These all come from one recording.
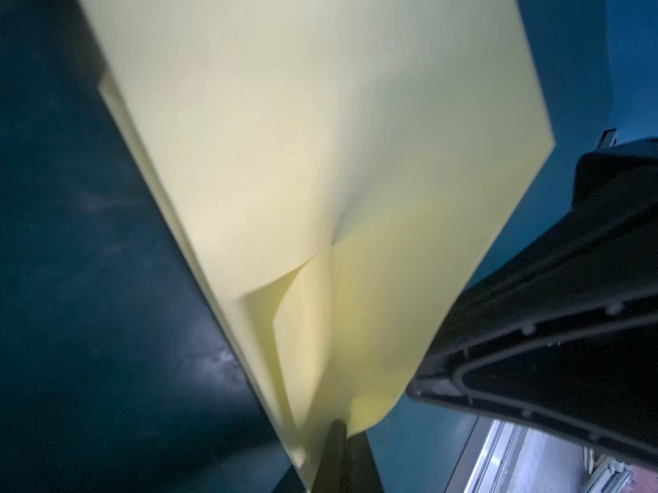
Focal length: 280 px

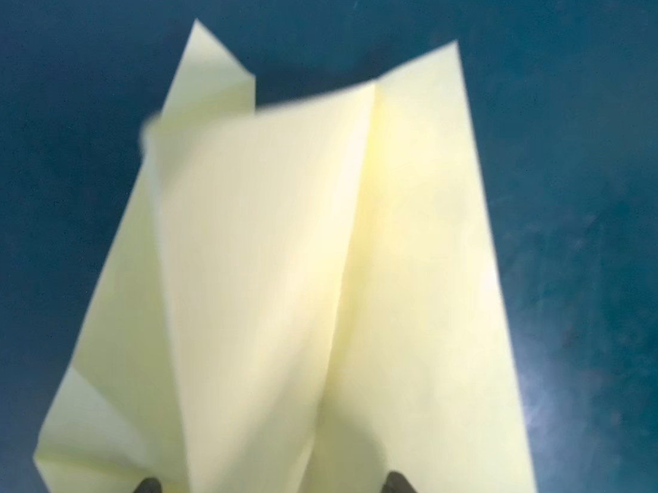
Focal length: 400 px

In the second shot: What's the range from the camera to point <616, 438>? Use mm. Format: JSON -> {"value_mm": 128}
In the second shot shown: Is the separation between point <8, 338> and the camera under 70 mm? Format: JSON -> {"value": false}
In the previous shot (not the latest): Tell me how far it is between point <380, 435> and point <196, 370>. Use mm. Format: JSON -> {"value_mm": 85}
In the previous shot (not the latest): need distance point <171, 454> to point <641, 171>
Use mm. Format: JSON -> {"value_mm": 135}
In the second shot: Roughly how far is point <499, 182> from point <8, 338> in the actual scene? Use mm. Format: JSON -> {"value_mm": 143}
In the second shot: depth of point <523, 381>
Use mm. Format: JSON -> {"value_mm": 122}
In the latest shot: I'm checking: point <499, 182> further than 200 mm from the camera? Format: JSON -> {"value": false}
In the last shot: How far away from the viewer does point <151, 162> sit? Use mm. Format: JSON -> {"value_mm": 101}
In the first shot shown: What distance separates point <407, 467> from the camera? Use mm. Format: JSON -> {"value_mm": 127}
